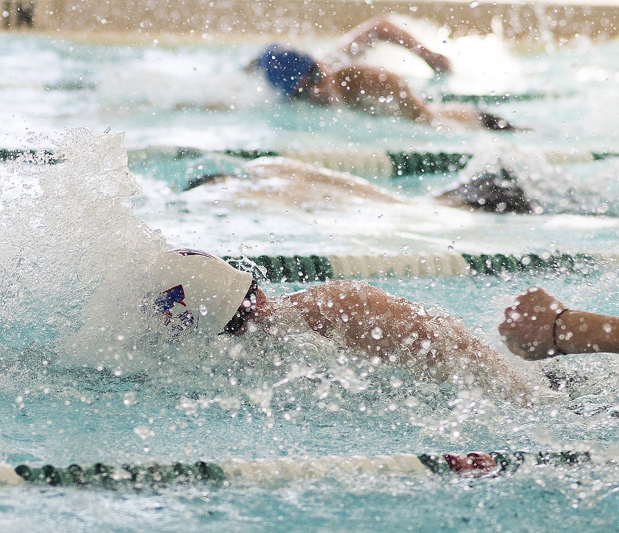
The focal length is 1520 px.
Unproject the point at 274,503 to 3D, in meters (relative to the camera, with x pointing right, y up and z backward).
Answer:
(-0.06, -0.39, -2.47)

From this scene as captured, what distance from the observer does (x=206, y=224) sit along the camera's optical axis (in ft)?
17.8

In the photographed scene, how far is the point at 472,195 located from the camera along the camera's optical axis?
19.9 ft

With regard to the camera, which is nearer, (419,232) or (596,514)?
(596,514)

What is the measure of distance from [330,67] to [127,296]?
5772mm

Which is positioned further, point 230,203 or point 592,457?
point 230,203

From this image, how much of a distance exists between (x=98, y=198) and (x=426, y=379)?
834mm

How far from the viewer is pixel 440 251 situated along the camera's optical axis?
5.10 m

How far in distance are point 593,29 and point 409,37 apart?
4.54 meters

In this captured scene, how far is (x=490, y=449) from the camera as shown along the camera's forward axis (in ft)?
9.29

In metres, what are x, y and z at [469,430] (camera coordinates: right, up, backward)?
(0.31, -0.32, -2.96)

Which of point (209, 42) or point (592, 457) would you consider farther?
point (209, 42)

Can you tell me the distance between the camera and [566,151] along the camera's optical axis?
24.9ft

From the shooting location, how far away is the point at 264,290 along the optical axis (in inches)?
173

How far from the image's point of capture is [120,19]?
12891 millimetres

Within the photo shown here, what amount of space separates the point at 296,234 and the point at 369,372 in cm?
213

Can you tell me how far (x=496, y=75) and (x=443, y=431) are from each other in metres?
9.40

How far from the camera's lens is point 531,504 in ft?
8.21

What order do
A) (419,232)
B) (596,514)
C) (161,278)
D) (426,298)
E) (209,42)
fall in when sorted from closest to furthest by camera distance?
(596,514) → (161,278) → (426,298) → (419,232) → (209,42)

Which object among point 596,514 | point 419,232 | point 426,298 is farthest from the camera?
point 419,232

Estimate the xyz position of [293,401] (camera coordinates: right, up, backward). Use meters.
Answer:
(-0.03, -0.28, -3.11)

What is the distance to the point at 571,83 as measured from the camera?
11.4 m

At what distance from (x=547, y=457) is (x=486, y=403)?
0.40 metres
